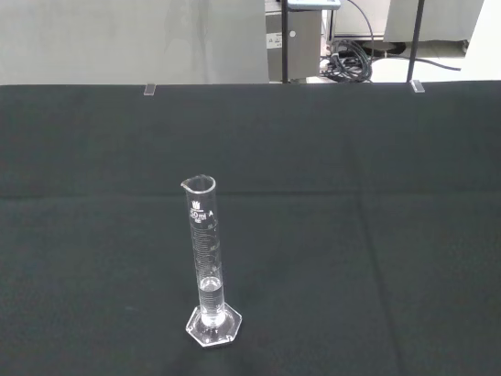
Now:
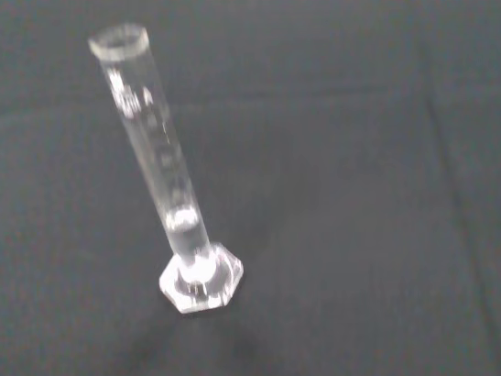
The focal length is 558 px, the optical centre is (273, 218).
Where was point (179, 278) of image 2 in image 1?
[201, 324]
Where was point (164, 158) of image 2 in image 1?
[211, 247]
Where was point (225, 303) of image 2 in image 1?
[231, 339]
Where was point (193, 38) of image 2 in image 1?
[187, 145]
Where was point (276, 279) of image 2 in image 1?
[264, 324]
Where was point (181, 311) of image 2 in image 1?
[202, 345]
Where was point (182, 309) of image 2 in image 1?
[203, 344]
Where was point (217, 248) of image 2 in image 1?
[223, 304]
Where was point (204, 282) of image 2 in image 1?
[217, 327]
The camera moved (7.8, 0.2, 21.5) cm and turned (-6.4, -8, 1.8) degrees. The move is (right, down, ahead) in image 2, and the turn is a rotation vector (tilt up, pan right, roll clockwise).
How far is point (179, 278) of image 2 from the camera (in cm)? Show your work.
In image 1: (201, 324)
Lens distortion: small
With the camera's turn undone = (201, 324) rotated by (6.4, 8, -1.8) degrees = (282, 261)
Shift in x = 282 - 179 = 103 px
Pixels from centre = 282 - 273 = 9 px
Depth = (focal length * move right - pixels from centre * move ahead) / shift = (558 * 7.8 - 9 * 21.5) / 103 = (4352.4 - 193.5) / 103 = 4158.9 / 103 = 40.4 cm
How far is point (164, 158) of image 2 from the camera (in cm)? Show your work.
In image 1: (211, 247)
Lens distortion: small
With the camera's turn undone = (211, 247) rotated by (6.4, 8, -1.8) degrees = (289, 185)
Shift in x = 289 - 164 = 125 px
Pixels from centre = 289 - 273 = 16 px
Depth = (focal length * move right - pixels from centre * move ahead) / shift = (558 * 7.8 - 16 * 21.5) / 125 = (4352.4 - 344) / 125 = 4008.4 / 125 = 32.1 cm
